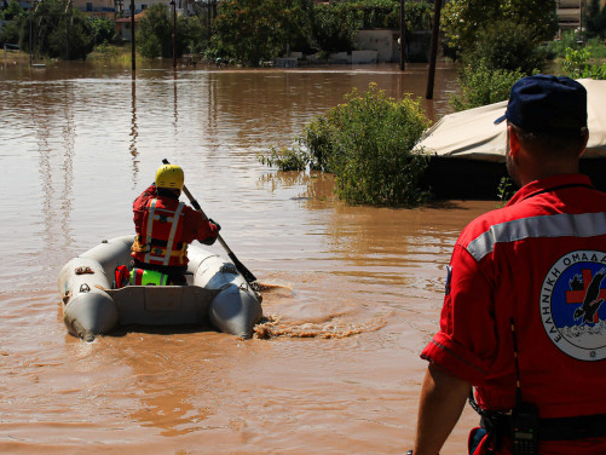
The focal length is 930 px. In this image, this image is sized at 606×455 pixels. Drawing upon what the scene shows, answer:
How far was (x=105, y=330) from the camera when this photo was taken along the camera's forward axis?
6931 mm

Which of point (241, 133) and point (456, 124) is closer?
point (456, 124)

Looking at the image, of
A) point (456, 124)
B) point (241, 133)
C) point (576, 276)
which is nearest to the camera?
point (576, 276)

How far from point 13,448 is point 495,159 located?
8925 mm

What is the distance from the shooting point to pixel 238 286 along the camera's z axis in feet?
23.9

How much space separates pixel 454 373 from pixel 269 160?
552 inches

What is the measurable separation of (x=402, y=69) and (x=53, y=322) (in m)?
46.5

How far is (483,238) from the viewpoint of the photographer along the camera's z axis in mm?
2419

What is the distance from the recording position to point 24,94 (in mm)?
35401

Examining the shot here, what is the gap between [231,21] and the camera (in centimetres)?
6450

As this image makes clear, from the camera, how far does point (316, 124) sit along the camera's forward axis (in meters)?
16.1

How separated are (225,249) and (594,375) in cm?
699

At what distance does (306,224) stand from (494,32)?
530 inches

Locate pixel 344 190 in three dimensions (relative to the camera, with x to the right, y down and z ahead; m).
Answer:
(0.57, -0.51, 12.93)

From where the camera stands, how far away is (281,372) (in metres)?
6.29

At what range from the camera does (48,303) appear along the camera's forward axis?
792 centimetres

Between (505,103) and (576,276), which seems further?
(505,103)

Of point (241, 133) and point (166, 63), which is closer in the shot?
point (241, 133)

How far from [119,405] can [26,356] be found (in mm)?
1253

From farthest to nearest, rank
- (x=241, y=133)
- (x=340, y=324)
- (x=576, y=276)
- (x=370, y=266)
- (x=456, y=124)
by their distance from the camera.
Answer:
(x=241, y=133) > (x=456, y=124) > (x=370, y=266) > (x=340, y=324) > (x=576, y=276)

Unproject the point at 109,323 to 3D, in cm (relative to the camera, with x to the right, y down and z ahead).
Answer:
(-147, 73, 696)

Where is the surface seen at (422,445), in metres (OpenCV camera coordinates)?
(0.32, 0.59, 2.52)

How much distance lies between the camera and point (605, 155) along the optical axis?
12.3 meters
